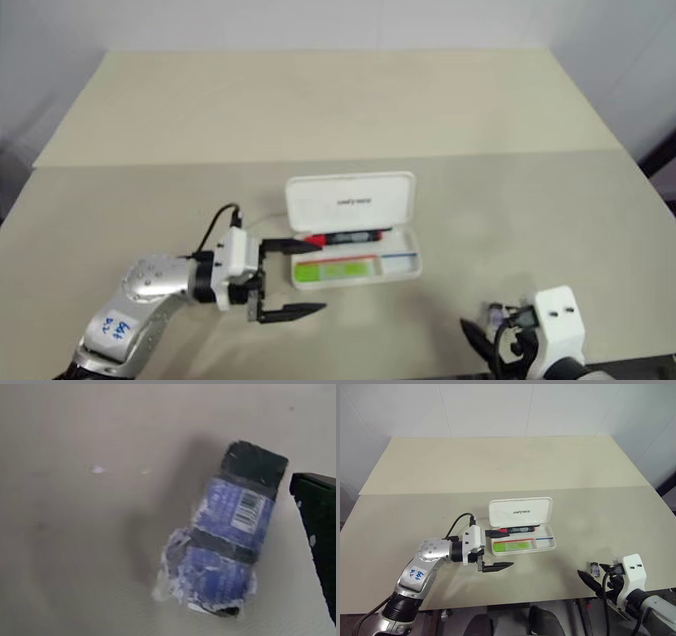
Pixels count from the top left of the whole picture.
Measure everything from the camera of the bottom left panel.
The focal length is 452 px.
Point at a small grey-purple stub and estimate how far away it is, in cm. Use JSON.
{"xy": [224, 542], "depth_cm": 10.0}
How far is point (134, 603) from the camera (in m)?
0.107
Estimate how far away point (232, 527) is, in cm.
10.1
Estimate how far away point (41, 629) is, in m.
0.104
